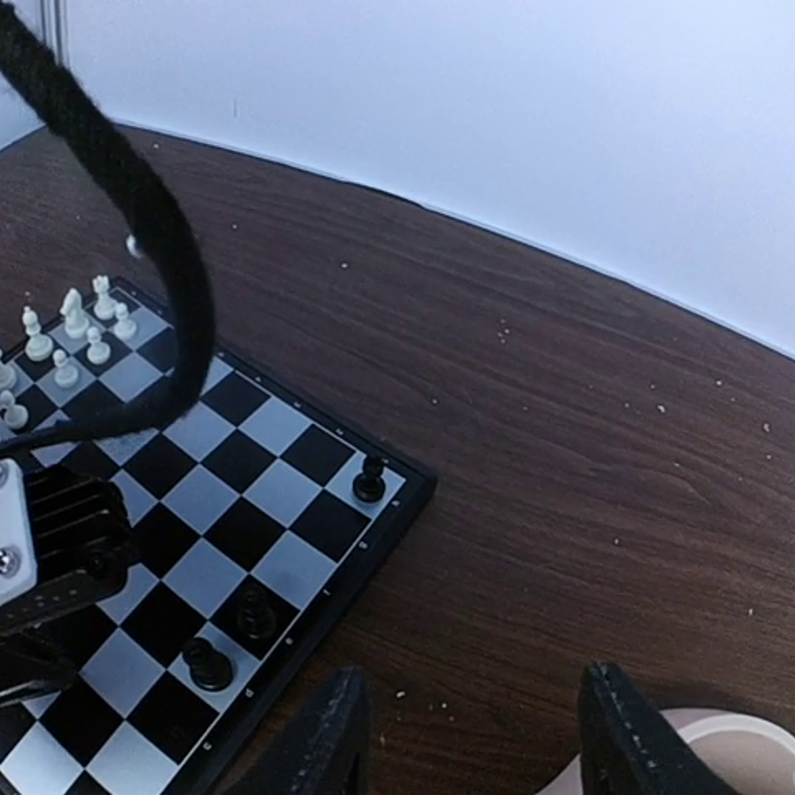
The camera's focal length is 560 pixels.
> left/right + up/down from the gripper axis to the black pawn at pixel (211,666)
109mm left / 98mm down
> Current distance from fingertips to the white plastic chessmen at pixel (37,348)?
348mm
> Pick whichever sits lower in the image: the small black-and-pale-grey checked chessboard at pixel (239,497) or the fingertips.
The fingertips
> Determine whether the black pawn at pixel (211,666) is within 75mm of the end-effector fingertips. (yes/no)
No
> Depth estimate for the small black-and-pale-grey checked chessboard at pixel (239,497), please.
274mm
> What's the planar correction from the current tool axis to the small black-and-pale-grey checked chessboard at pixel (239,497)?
121mm left / 73mm down
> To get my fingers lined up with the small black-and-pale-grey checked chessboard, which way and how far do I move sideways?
121mm left
